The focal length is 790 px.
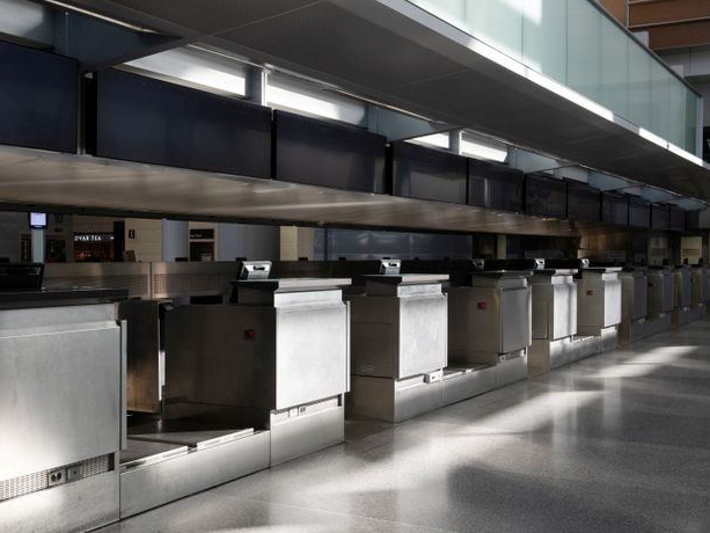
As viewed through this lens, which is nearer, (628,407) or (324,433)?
(324,433)

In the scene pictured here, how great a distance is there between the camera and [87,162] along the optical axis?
5.46 metres

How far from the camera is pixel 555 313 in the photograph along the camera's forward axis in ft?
39.3

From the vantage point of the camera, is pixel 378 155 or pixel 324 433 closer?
pixel 324 433

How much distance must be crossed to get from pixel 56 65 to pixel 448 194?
20.2 feet

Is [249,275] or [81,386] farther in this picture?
[249,275]

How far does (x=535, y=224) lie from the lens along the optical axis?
52.6ft

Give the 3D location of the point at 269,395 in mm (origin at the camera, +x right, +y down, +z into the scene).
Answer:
(-664, 1000, 6096)

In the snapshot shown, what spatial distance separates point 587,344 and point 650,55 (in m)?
5.53

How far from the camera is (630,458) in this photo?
6.56m

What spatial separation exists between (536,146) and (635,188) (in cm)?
1022

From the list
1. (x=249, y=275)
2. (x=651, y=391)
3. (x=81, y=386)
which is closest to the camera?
(x=81, y=386)

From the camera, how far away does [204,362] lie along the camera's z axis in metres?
6.44

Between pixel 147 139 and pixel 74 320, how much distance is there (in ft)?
5.69

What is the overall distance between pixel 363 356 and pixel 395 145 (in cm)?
253

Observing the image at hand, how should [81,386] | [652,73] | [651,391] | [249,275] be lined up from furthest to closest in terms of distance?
[652,73] > [651,391] > [249,275] > [81,386]

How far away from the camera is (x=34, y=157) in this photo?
503 centimetres

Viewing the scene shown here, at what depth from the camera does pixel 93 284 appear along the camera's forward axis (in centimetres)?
771

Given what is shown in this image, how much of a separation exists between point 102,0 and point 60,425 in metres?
2.38

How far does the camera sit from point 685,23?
26.2 meters

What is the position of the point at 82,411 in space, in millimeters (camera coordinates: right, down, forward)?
(-1573, 840, 4502)

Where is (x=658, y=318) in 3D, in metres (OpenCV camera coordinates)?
(6.94, 1.18, 18.46)

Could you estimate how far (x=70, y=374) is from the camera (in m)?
4.43
